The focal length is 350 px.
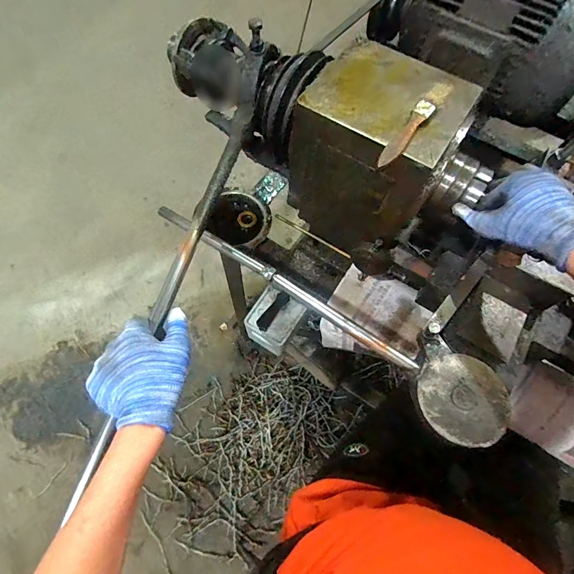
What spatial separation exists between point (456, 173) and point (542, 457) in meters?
0.479

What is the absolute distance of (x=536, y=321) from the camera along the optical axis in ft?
1.501

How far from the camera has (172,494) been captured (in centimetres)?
109.4

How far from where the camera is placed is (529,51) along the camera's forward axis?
54.2 centimetres

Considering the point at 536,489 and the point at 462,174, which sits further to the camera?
the point at 536,489

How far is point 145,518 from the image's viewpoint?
1065 mm

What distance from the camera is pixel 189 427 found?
1181 mm

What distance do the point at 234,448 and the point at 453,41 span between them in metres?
1.172

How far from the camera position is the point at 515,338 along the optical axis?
439 mm

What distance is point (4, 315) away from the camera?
53.44 inches

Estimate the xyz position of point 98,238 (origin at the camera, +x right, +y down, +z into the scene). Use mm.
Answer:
(-848, -220, 1567)

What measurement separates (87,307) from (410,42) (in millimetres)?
1319

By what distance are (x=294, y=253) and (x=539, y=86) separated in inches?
19.07

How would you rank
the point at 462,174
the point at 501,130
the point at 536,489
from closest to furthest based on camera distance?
the point at 462,174 < the point at 536,489 < the point at 501,130

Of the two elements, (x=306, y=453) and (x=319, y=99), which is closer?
(x=319, y=99)

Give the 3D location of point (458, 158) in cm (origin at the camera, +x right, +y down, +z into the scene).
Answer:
(20.9, -15.6, 42.5)

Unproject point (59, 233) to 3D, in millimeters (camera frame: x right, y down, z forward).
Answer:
(-1028, -240, 1575)

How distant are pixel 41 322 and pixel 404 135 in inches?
55.86

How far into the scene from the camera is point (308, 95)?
0.396 metres

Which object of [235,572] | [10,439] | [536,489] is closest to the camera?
[536,489]

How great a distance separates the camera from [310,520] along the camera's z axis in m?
0.474

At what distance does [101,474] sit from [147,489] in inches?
38.16

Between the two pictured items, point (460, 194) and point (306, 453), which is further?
point (306, 453)
